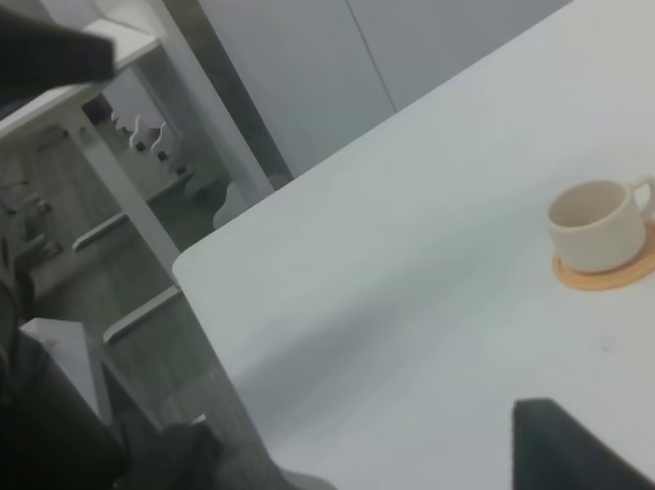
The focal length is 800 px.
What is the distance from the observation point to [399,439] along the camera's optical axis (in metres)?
0.443

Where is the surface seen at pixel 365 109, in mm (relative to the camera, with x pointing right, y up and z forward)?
(66, 236, 1386)

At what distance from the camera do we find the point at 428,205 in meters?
0.644

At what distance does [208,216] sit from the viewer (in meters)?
2.559

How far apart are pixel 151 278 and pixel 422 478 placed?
2089mm

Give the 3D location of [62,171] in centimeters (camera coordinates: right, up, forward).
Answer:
(-122.2, 34.0, 371.4)

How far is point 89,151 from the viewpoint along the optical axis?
1.833 meters

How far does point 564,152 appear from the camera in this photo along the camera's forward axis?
2.057ft

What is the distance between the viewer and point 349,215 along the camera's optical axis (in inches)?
27.02

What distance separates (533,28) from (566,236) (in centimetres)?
46.2

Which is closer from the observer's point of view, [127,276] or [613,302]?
[613,302]

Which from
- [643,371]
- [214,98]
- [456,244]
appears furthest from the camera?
[214,98]

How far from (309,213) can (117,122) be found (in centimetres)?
219.1

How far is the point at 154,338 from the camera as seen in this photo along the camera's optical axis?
2.101 meters

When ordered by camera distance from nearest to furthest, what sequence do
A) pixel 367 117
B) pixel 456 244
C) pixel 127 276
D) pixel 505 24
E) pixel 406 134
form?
pixel 456 244 < pixel 406 134 < pixel 505 24 < pixel 367 117 < pixel 127 276

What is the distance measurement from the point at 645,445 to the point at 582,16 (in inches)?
22.92

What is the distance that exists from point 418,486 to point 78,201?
10.076 feet

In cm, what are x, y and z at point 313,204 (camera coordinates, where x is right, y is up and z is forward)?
(-1.3, 3.7, 73.1)

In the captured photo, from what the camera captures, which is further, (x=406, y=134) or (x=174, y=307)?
(x=174, y=307)

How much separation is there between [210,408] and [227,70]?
772 millimetres

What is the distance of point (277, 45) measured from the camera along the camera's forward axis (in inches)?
59.47

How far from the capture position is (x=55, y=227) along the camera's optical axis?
3.154 metres

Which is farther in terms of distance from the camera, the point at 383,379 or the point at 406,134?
the point at 406,134
